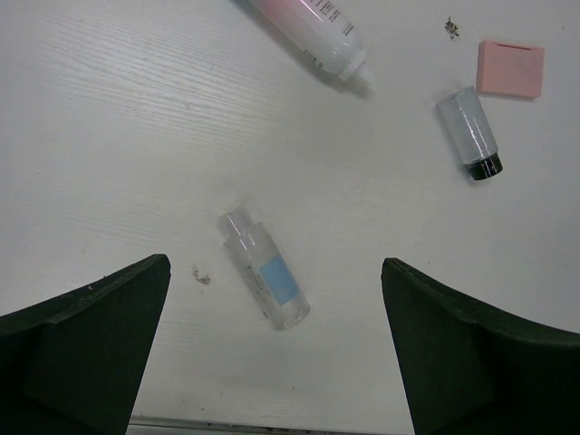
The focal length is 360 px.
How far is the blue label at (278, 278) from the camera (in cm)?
32.7
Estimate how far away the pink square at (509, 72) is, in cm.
38.9
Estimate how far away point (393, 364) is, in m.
0.376
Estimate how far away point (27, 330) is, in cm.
7.2
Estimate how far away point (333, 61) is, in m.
0.307
